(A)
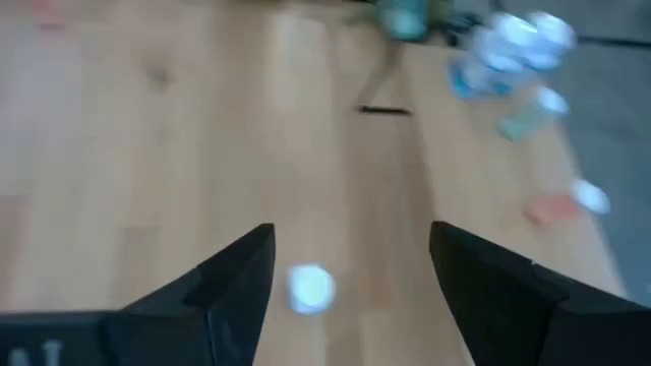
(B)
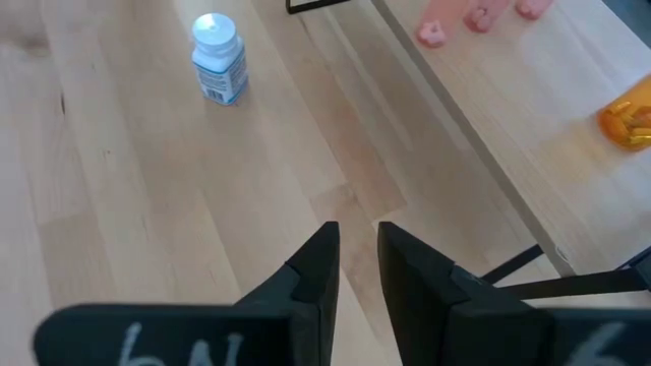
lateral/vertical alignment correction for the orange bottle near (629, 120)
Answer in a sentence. Along its own axes, the gripper should go toward the orange bottle near (629, 120) by 7.7 inches right and 0.6 inches up.
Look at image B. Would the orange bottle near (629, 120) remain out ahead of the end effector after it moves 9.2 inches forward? nope
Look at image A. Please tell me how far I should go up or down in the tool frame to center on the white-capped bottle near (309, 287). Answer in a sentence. Aligning the fingers with the white-capped bottle near (309, 287), as seen in the wrist camera, takes a vertical move of 6.3 inches down.
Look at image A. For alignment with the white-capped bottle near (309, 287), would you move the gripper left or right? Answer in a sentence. Aligning the TCP with the white-capped bottle near (309, 287) requires a shift to the left.
